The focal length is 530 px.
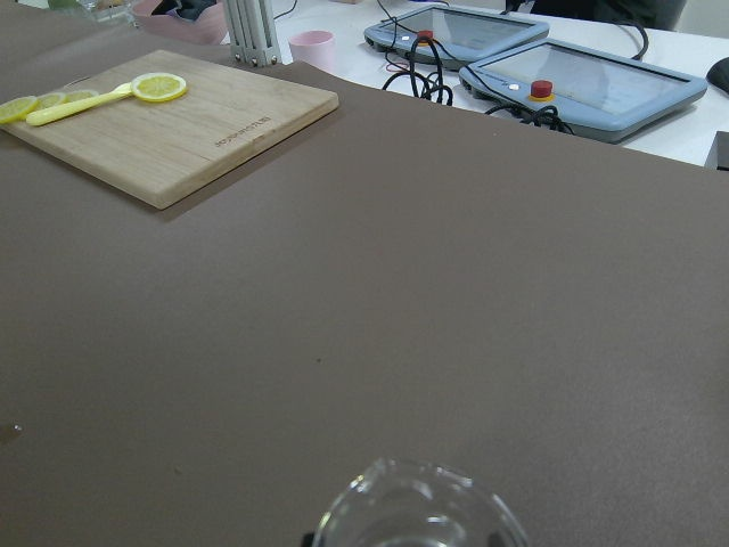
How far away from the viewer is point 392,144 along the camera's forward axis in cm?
51.1

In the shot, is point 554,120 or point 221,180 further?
point 554,120

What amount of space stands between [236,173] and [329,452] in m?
0.305

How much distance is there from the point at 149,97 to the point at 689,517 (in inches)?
23.68

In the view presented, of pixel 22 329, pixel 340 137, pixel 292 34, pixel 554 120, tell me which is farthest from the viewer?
pixel 292 34

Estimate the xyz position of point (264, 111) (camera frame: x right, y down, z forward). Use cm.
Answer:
(-10.6, -16.8, 55.0)

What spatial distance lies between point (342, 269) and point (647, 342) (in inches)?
7.79

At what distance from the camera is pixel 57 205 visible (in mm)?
471

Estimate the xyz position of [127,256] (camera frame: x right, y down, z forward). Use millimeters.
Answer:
(-184, -11, 405)

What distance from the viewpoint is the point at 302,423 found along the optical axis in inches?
11.08

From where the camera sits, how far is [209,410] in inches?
11.48

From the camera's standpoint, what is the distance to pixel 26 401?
306 mm

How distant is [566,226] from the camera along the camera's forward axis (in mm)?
394

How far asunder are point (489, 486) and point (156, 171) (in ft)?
1.251

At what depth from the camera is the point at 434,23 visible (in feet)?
3.424

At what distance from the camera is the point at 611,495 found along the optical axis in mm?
241

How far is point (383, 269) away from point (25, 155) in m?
0.432

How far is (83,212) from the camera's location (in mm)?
459

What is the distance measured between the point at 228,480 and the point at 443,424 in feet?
0.367

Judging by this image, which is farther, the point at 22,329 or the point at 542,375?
the point at 22,329

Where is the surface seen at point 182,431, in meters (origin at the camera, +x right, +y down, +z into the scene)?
(-0.098, 0.086, 0.283)

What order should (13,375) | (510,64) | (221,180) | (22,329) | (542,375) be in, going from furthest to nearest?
(510,64) → (221,180) → (22,329) → (13,375) → (542,375)

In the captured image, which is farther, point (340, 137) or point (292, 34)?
point (292, 34)
